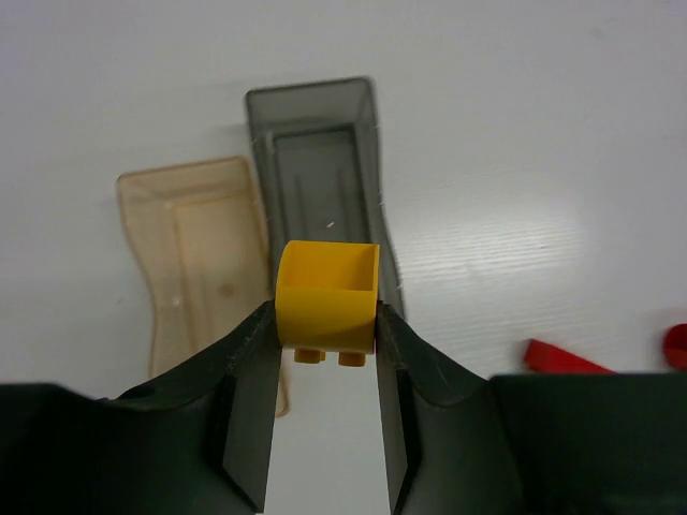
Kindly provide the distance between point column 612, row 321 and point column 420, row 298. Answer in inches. Looks like 6.1 inches.
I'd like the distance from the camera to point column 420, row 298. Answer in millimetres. I'd estimate 323 millimetres.
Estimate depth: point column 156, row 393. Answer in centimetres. Roughly 7.0 centimetres from the viewpoint.
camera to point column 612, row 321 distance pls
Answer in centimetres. I'd say 33.0 centimetres.
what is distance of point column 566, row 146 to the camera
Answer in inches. Approximately 13.1 inches.
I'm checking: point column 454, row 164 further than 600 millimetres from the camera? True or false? False.
